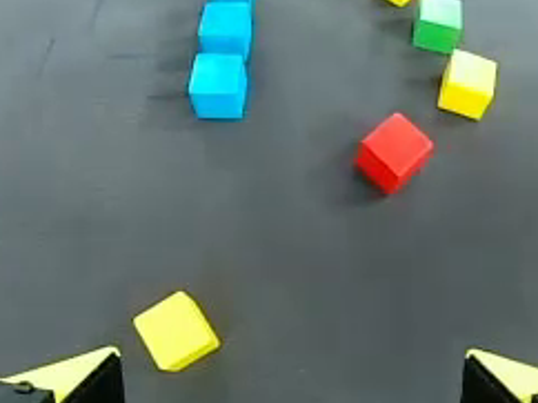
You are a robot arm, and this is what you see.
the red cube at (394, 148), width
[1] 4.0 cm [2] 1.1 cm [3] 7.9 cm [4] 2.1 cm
1
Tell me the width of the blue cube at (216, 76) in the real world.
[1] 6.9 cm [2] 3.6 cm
2
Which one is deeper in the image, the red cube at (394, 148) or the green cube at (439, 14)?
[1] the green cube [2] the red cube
1
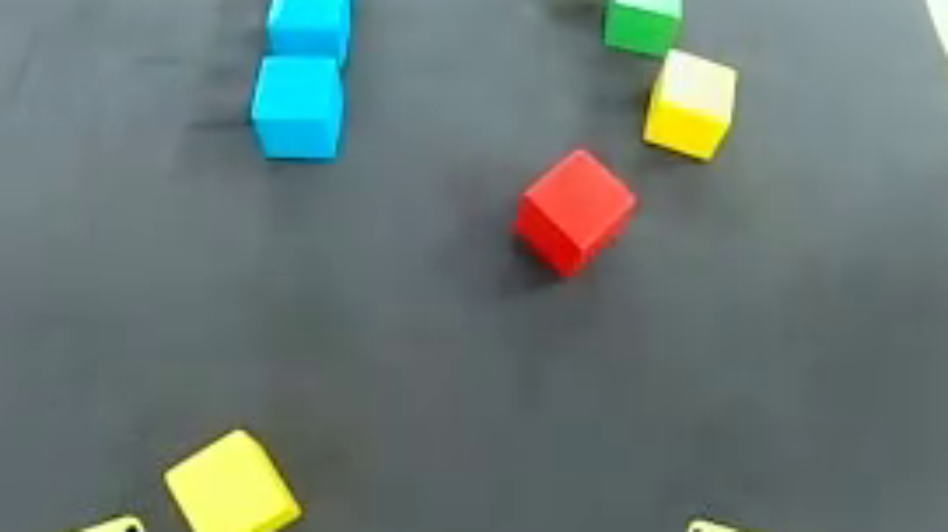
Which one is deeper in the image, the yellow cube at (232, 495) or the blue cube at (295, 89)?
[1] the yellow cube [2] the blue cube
2
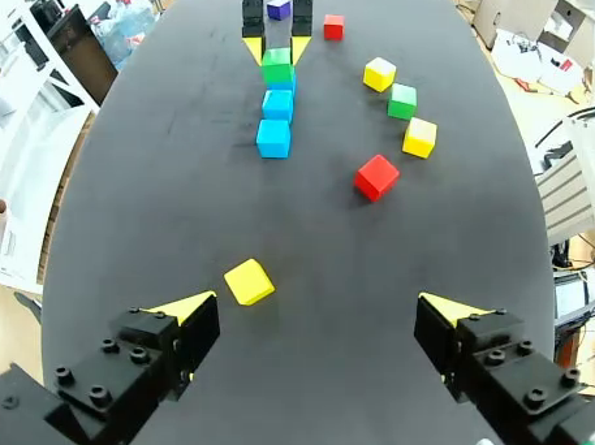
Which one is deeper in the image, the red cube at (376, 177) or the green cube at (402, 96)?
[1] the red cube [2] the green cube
2
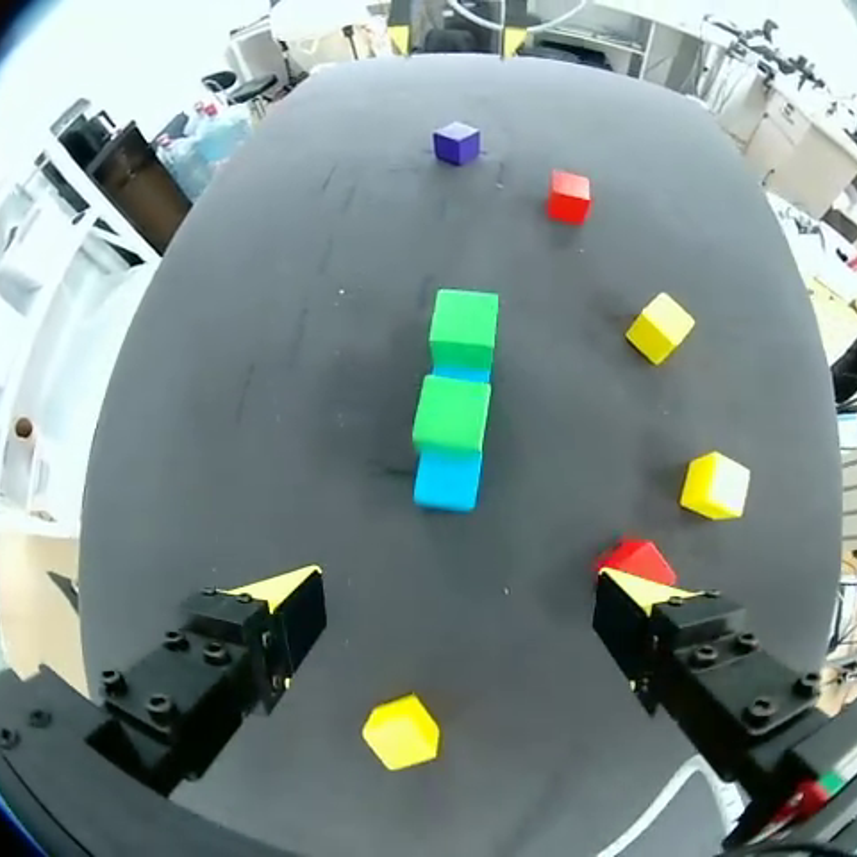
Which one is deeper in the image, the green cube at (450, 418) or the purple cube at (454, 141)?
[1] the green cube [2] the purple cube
2
